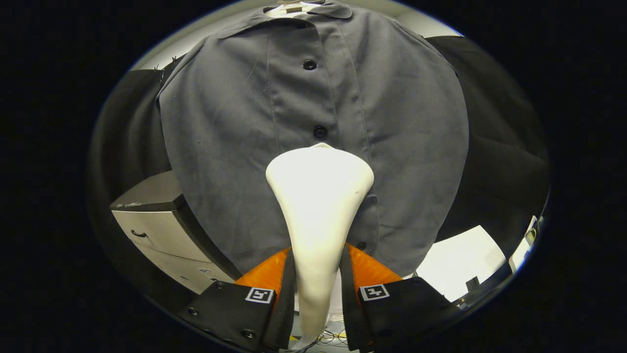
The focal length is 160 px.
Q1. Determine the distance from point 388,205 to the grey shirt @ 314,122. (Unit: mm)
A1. They're about 150 mm apart.

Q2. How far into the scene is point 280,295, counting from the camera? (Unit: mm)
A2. Point 280,295 sits about 64 mm away.

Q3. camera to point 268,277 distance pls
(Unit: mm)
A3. That's 83 mm.

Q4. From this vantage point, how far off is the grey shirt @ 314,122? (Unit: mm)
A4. The depth is 163 mm.

